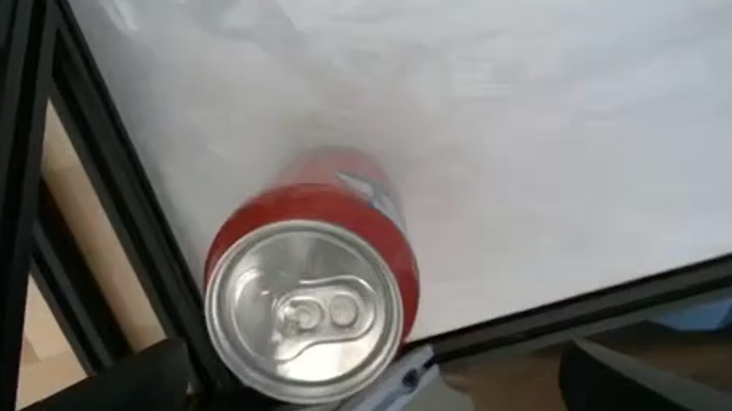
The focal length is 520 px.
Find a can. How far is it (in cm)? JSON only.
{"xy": [312, 264], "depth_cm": 14.3}
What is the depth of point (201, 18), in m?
0.235
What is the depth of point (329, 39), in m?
0.232
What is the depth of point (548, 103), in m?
0.231
